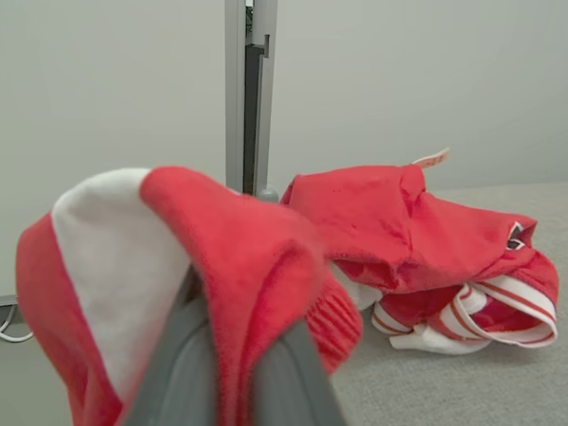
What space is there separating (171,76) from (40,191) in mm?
278

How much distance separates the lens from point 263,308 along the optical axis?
0.073m

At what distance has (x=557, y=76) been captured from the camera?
0.871 m

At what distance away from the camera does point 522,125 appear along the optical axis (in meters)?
0.903

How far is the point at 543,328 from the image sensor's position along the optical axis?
0.985 feet

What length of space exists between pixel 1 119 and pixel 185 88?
27.2cm

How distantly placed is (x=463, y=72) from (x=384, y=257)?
0.666 meters

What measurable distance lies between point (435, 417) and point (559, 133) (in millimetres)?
843

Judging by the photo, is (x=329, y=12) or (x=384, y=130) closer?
(x=329, y=12)

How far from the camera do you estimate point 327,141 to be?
2.653 feet

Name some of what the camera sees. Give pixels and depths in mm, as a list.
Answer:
- cloth (223, 233): 76 mm

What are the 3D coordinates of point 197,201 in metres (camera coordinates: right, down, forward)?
(-0.016, -0.002, 0.081)

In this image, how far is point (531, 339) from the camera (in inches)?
11.81

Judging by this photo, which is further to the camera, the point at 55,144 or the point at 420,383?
the point at 55,144

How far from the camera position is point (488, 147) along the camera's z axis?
0.906 m

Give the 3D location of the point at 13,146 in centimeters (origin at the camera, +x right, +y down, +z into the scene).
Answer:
(-40.7, -10.0, 65.6)

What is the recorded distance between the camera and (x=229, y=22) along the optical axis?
67.2 cm

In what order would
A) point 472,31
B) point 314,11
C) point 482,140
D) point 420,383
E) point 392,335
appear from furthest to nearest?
1. point 482,140
2. point 472,31
3. point 314,11
4. point 392,335
5. point 420,383
